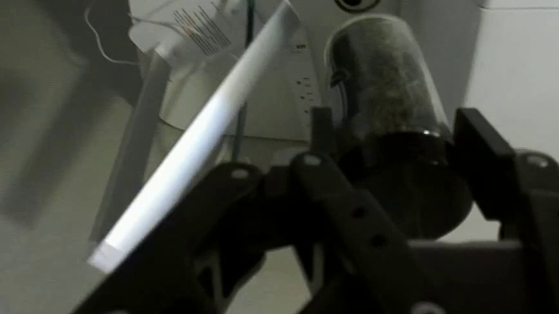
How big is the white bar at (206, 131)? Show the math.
Real size ≈ 31.7 cm
Endpoints: (102, 270), (295, 14)
Size in the image = √((295 − 102)² + (270 − 14)²) = 321 px
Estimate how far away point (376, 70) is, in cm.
17.7
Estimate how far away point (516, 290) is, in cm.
8.6
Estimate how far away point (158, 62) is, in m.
0.658
